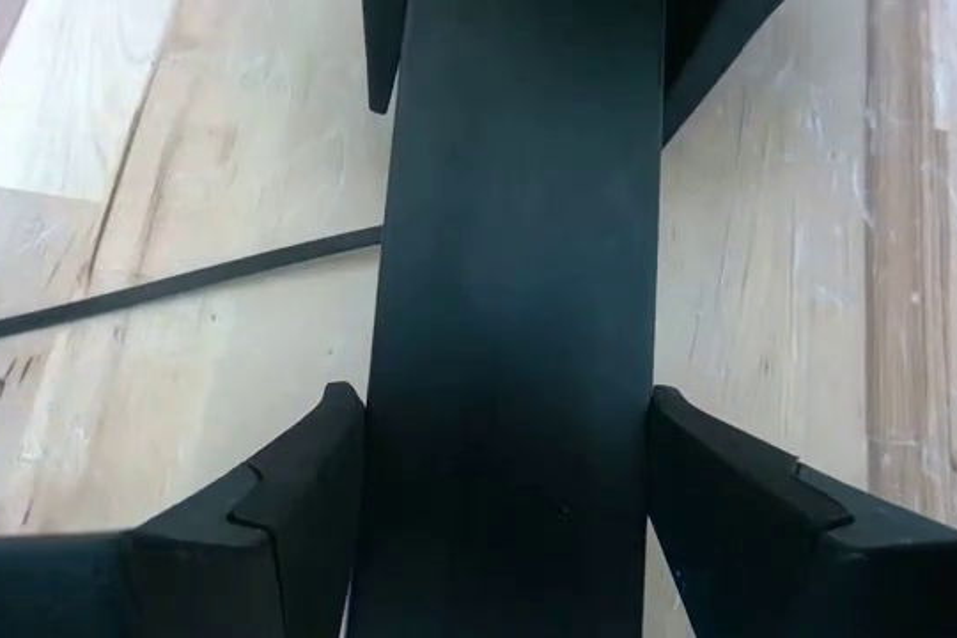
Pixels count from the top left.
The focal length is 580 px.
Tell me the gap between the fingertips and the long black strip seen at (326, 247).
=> 7.1 cm
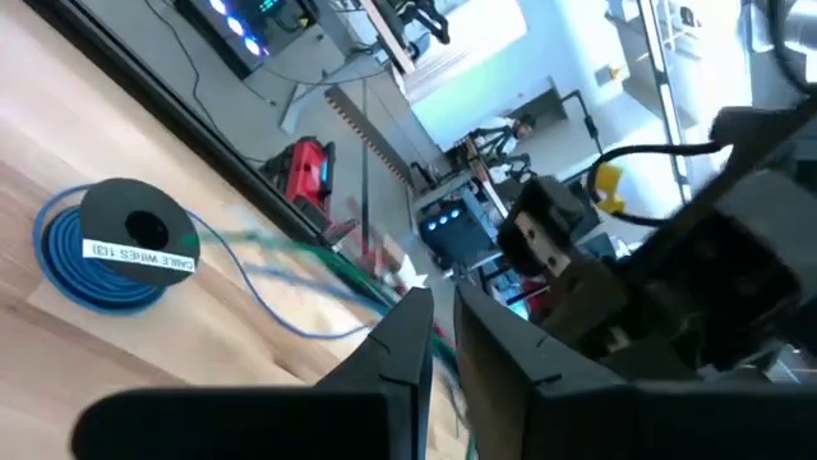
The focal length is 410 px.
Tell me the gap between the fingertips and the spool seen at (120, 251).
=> 19.0 cm
